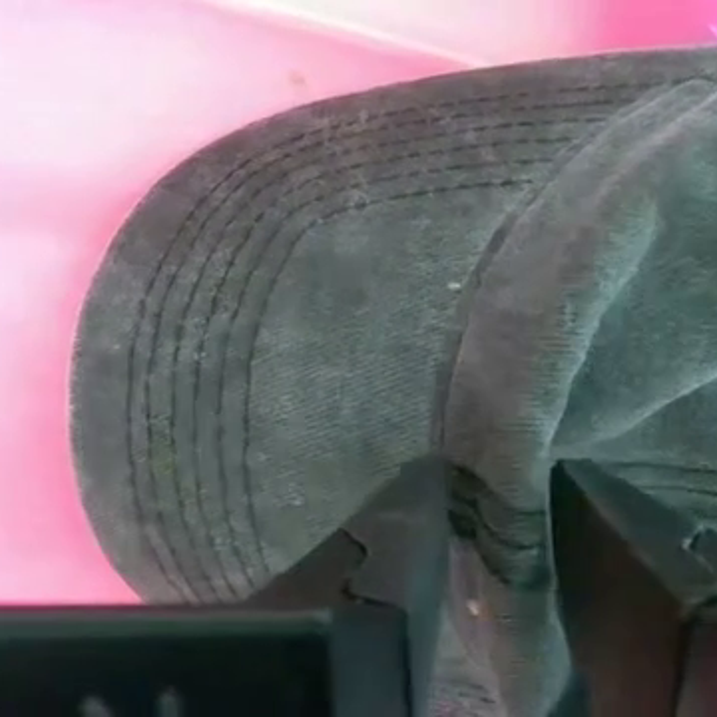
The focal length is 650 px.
- lens-to-hat seen at (391, 317) distance (cm): 11.6
- vertical aim offset for the hat seen at (391, 317), gripper frame (cm; count down as positive): -2.2
- the hat seen at (391, 317) sideways correction (cm; count right as positive): -1.8
